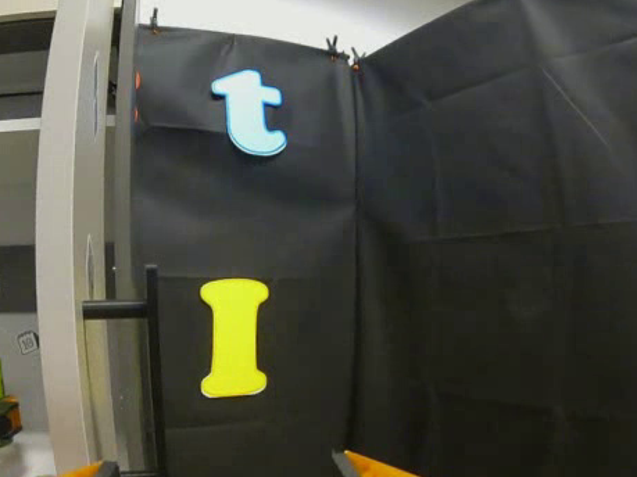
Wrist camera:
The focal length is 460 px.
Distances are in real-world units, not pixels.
The direct distance between the spot at pixel column 371, row 443 and the spot at pixel column 429, row 78 works out to 1.068 m.
The spot at pixel column 429, row 78 appears at a camera distance of 1.044 m.
The spot at pixel column 337, row 430 lies at roughly 1.130 m from the camera.
